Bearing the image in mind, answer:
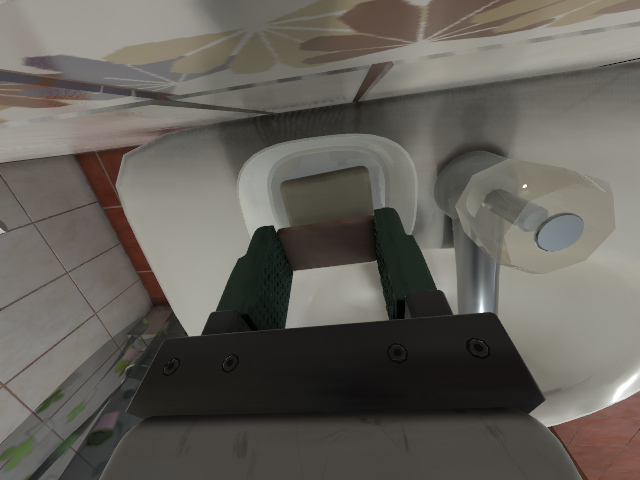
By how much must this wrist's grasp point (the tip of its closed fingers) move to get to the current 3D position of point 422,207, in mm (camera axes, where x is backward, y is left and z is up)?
(-33, -65, 25)

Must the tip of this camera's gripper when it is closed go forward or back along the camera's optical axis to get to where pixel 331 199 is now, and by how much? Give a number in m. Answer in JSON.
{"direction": "forward", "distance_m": 0.021}

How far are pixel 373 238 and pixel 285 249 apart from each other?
1.84 inches

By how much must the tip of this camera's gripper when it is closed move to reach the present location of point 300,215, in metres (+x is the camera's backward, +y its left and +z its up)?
(-0.027, 0.018, 0.019)

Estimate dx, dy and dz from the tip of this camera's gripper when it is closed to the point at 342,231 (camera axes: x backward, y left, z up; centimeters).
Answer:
(1.1, -0.6, 0.7)

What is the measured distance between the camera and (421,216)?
0.548 ft

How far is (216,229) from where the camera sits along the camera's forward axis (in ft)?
0.607

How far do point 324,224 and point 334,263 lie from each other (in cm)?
2.7

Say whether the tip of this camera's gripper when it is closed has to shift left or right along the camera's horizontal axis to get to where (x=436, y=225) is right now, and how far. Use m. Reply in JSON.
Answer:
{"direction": "right", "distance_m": 0.077}

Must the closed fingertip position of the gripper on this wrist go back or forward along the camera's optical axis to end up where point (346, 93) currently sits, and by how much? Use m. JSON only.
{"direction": "back", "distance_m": 0.027}

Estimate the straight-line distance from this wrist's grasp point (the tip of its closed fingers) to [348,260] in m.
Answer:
0.014

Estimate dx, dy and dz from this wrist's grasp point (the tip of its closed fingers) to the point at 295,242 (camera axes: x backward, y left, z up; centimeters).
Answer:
(0.5, 1.8, 0.1)

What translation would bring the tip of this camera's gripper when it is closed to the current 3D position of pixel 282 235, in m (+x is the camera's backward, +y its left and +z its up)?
(0.008, 0.024, 0.005)

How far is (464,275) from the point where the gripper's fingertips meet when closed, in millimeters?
89

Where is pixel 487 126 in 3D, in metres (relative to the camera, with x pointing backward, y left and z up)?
(-0.139, -0.097, 0.066)

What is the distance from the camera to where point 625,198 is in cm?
15.1

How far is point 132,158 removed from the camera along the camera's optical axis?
165 mm

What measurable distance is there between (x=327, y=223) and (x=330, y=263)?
0.087 ft

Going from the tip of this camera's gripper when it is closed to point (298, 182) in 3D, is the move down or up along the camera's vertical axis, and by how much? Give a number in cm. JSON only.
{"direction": "up", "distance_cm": 3.8}

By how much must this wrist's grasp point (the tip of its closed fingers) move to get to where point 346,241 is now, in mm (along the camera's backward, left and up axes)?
(7, -9, 2)
